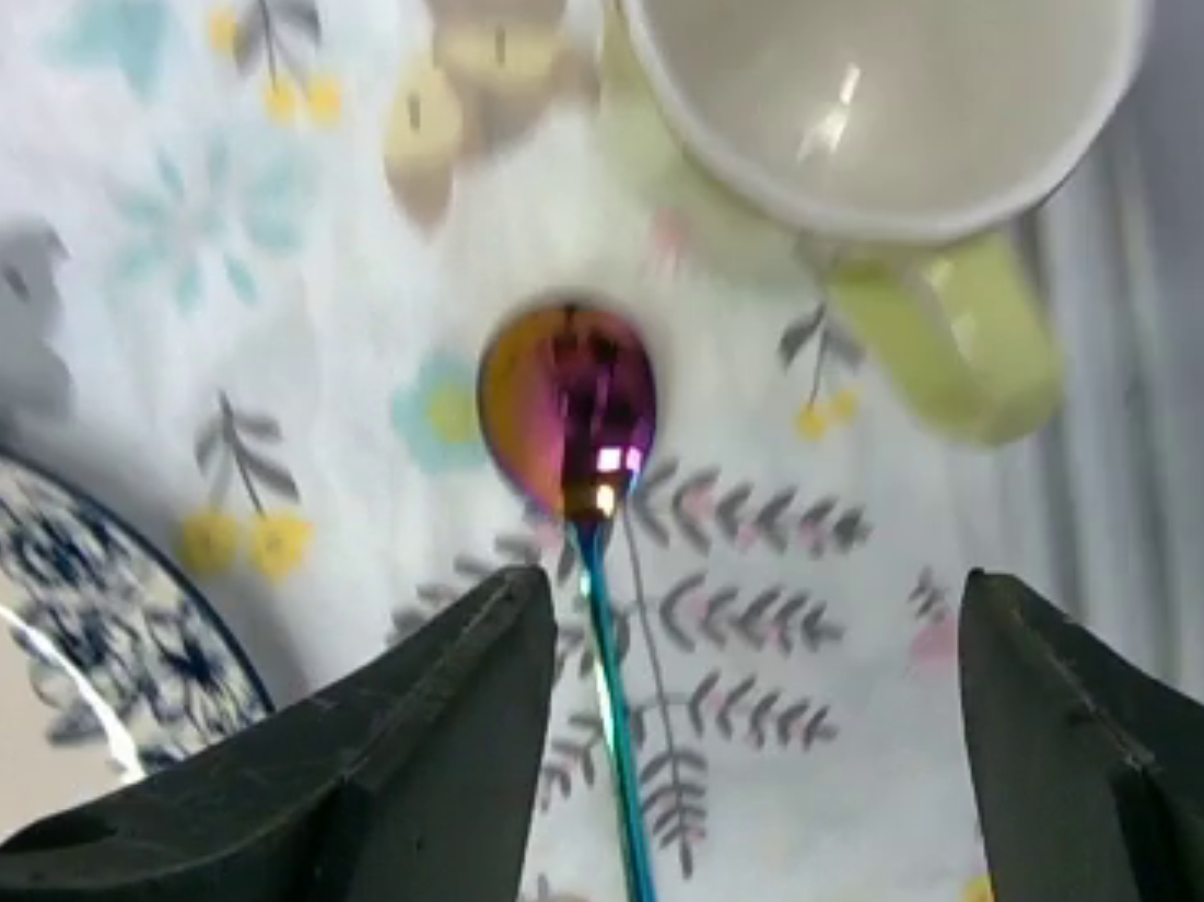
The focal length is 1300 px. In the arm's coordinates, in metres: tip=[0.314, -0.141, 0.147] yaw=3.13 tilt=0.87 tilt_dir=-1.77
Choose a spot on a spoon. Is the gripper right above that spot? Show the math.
Spoon: at (621, 779)
Going straight down, the gripper lands at: (631, 501)
Error right in the picture ≈ -0.002 m
Error up in the picture ≈ -0.063 m
Picture right, in the arm's axes = (cos(yaw), sin(yaw)) = (cos(3.13), sin(3.13)) = (-1.000, 0.012)
Picture up, in the arm's axes = (-sin(yaw), cos(yaw)) = (-0.012, -1.000)
Move = error right × picture right + error up × picture up = -0.002 × (-1.000, 0.012) + (-0.063) × (-0.012, -1.000) = (0.003, 0.063) m
New position = tip + move = (0.314, -0.141) + (0.003, 0.063) = (0.317, -0.078) m
Distance to move = √(0.003² + 0.063²) = 0.063 m
Lined up (within 0.02 m)? 0.063 ≥ 0.02, so no
